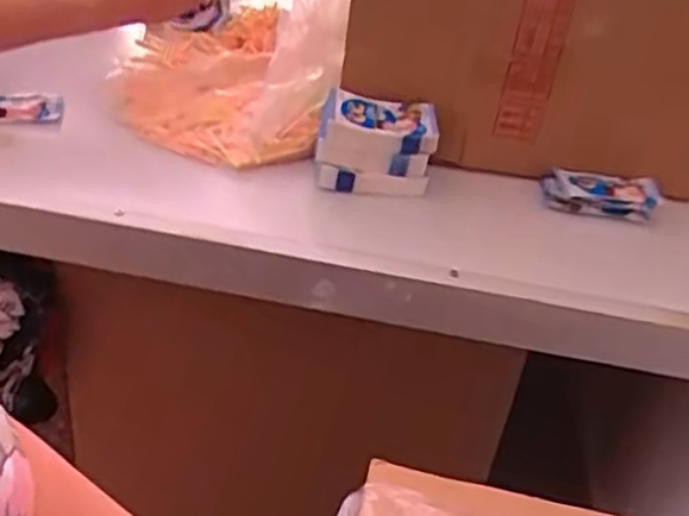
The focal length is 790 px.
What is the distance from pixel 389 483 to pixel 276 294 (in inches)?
9.30

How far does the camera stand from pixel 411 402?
0.721 m

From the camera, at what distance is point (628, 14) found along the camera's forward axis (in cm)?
69.2

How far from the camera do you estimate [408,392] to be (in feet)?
2.349

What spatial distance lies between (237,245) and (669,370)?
0.366 m

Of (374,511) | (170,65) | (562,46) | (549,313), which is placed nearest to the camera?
(374,511)

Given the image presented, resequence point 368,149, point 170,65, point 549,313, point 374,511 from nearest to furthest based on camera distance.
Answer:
point 374,511, point 549,313, point 368,149, point 170,65

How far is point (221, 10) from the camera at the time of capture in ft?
3.196

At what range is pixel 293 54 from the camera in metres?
0.721

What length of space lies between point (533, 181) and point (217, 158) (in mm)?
304

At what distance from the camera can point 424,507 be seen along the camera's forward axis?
1.465 feet

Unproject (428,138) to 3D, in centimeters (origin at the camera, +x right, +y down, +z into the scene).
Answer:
(7.5, -10.5, 69.4)

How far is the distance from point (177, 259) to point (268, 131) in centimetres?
17.4

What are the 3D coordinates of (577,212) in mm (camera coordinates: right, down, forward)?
(220, -43, 742)

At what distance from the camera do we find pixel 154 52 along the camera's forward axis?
3.102 ft

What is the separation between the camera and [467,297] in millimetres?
643

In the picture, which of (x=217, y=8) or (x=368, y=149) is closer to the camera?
(x=368, y=149)

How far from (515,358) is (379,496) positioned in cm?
25.2

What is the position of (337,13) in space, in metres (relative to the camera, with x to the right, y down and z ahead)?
(-0.007, -0.228, 0.733)

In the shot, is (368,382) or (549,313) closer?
(549,313)

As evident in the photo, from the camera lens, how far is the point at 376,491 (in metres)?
0.453

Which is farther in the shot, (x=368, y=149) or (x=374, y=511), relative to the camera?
(x=368, y=149)

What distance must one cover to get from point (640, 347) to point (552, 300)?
0.258 ft
